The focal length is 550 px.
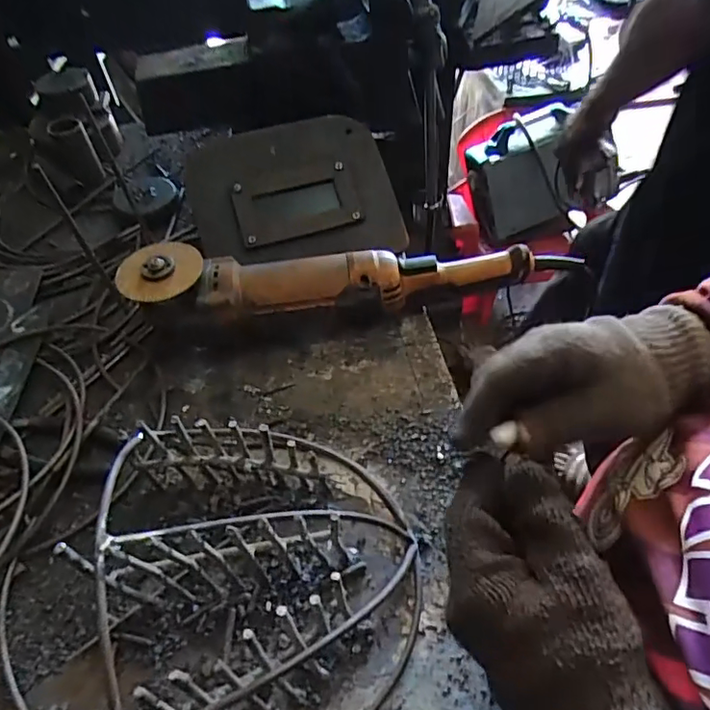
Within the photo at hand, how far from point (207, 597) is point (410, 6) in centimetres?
62.7

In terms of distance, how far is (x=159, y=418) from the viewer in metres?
0.499

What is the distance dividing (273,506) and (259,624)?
8.6 cm

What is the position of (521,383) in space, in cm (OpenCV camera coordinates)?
(9.7, 1.6, 31.8)

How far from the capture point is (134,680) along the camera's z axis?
35.5cm

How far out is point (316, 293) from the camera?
1.643ft

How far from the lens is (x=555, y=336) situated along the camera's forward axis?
32.7 cm

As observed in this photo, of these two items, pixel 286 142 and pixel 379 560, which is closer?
pixel 379 560

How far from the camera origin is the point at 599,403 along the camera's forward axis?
1.020 feet

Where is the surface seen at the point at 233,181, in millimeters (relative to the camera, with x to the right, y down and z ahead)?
(-133, -190, 601)

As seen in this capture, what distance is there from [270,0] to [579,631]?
0.653 m

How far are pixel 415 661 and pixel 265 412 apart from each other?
0.235 meters

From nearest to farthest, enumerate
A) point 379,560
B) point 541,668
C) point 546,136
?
1. point 541,668
2. point 379,560
3. point 546,136

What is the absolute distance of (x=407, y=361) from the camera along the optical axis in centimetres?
51.6

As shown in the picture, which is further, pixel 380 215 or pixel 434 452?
pixel 380 215

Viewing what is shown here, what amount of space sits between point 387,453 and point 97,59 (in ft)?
4.573

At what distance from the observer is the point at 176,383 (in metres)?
0.516

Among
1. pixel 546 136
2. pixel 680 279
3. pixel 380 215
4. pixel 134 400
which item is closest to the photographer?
pixel 134 400

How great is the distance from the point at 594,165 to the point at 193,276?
0.689 m

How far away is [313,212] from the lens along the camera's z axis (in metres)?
0.604

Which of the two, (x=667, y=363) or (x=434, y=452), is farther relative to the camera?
(x=434, y=452)

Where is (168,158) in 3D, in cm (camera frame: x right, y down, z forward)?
(-25.3, -26.8, 74.8)

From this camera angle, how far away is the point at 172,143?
76.2 centimetres
